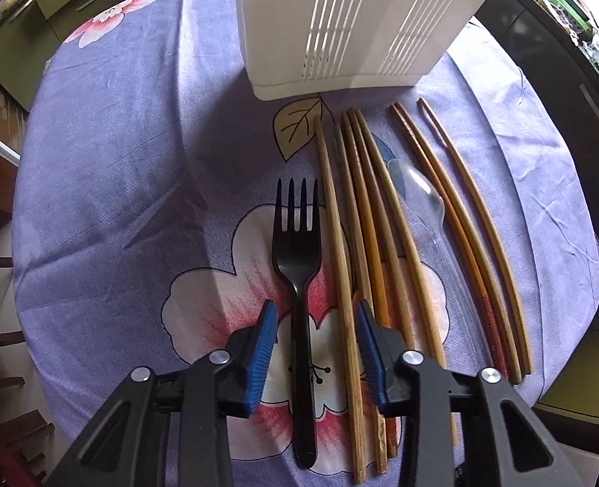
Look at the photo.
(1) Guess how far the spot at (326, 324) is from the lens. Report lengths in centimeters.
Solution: 13.6 centimeters
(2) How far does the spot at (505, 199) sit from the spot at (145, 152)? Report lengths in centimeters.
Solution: 26.4 centimeters
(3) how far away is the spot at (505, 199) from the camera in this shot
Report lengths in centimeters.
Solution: 16.2 centimeters
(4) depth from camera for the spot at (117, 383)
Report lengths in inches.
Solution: 4.6 inches
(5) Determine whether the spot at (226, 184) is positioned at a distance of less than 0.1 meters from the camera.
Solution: No
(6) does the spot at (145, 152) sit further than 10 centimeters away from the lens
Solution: Yes
